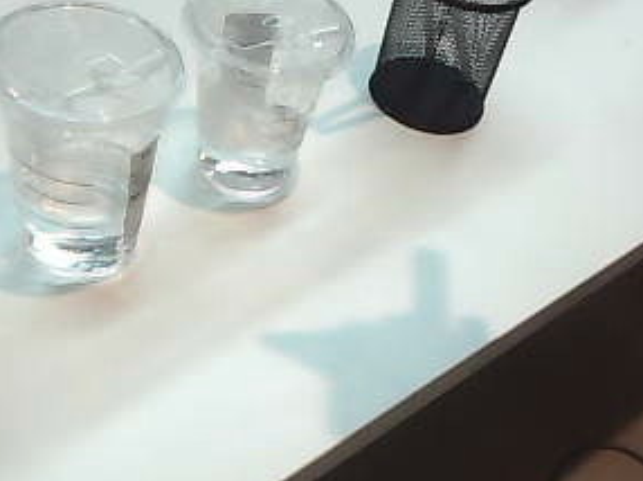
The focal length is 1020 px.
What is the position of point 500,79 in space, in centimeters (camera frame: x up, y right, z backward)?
(11.8, 13.3, -79.2)

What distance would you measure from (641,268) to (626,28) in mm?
951

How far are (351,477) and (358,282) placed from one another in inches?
30.61

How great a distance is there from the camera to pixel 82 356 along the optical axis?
527mm

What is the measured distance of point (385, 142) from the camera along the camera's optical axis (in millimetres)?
709

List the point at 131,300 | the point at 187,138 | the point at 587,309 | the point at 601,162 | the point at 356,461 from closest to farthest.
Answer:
the point at 131,300 < the point at 187,138 < the point at 601,162 < the point at 356,461 < the point at 587,309

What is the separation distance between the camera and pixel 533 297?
63.0cm

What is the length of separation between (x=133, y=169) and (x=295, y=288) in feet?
0.414

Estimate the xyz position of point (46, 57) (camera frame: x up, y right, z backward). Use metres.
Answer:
(0.086, -0.131, -0.492)

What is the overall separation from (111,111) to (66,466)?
0.171m

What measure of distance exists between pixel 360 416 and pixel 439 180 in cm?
21.2

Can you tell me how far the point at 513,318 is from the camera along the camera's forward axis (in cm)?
61.5

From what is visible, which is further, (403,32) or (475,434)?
(475,434)

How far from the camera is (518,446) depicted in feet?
4.689

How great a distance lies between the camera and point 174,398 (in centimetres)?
52.0

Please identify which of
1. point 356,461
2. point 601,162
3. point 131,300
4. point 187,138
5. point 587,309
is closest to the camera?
point 131,300

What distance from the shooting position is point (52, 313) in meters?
0.543

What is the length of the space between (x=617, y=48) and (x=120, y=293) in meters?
0.491

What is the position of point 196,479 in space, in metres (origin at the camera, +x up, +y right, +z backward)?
(-0.117, -0.061, -0.487)

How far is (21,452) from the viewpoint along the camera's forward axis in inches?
18.79

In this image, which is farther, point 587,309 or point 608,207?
point 587,309

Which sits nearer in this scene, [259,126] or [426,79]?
[259,126]

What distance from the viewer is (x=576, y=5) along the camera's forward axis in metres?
0.895
